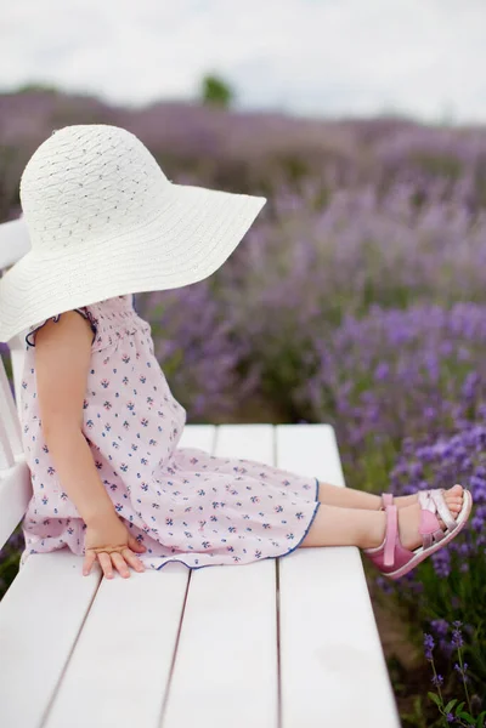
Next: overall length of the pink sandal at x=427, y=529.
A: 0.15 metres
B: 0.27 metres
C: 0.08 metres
A
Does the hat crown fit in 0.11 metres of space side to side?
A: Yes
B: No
B
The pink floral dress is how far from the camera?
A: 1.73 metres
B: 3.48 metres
A
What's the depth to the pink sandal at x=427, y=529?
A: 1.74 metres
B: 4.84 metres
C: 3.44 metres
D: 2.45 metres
A
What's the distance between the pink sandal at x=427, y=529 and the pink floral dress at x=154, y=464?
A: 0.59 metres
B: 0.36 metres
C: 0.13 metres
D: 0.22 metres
B
